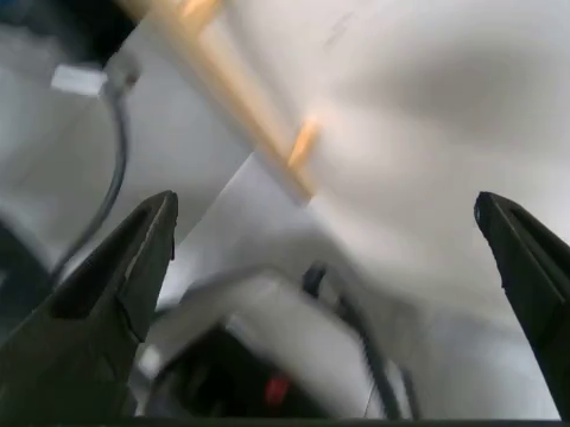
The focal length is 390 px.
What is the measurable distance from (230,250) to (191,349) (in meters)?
0.343

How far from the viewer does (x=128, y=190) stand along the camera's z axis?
0.769 meters

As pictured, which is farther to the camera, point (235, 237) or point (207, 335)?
point (235, 237)

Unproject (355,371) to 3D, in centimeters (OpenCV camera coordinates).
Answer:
(9.2, 20.4, 50.0)

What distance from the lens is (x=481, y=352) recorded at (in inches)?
24.82

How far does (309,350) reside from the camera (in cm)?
52.8

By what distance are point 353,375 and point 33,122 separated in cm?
57.9

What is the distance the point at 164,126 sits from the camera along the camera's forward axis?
75.1 centimetres

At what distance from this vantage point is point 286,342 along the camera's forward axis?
54.1 centimetres

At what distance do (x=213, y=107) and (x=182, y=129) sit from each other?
0.267 feet

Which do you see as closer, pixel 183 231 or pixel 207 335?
pixel 207 335

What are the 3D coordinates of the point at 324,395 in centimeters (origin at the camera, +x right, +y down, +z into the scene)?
(5.2, 23.2, 49.8)

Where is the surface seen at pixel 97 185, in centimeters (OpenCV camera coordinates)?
(-33.4, -5.0, 71.9)

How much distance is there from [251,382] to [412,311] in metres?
0.324

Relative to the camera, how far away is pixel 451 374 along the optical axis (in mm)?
638

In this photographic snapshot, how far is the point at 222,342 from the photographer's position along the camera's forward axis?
56.6cm

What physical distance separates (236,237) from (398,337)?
0.409 metres

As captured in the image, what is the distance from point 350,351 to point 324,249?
0.309m

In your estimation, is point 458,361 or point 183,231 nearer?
point 458,361

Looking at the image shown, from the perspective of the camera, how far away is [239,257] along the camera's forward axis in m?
0.880

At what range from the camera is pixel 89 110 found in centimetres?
64.2
